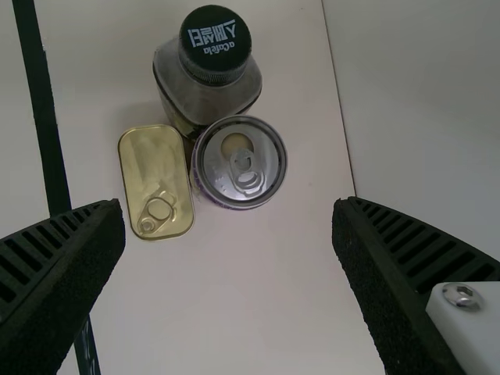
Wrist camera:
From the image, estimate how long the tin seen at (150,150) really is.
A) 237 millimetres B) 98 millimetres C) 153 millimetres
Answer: B
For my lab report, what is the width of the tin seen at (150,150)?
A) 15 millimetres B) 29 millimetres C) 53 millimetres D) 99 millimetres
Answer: C
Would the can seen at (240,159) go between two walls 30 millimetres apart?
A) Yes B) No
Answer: B
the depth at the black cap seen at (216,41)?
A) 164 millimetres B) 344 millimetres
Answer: A
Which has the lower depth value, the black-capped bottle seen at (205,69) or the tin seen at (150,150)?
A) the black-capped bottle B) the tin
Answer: A
